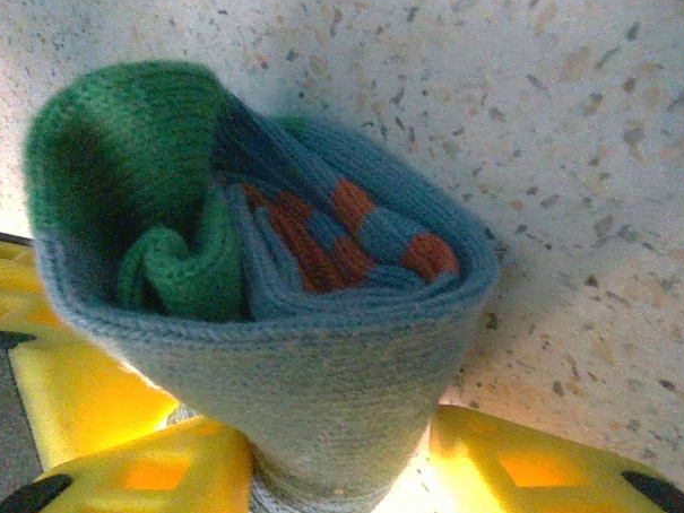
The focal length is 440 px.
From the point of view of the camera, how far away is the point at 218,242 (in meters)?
0.076

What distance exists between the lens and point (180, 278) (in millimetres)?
69

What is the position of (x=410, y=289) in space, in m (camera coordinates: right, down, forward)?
(0.013, 0.006, 0.081)

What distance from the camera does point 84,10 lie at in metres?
0.143

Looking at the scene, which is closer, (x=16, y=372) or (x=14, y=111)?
(x=16, y=372)

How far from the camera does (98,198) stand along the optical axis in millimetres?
70

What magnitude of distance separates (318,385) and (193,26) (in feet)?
0.330

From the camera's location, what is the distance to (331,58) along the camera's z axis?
9.3 cm

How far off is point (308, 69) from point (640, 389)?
3.52 inches

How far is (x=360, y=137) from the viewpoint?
0.094 metres

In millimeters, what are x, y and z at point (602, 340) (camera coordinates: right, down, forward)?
(45, 15, 77)

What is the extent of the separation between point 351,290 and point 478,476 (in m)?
0.037

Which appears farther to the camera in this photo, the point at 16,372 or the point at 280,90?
the point at 280,90

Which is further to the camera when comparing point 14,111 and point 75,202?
point 14,111

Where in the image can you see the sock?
(313, 328)

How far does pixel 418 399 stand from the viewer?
0.232ft

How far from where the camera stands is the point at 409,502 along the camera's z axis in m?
0.119

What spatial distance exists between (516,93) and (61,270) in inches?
2.97
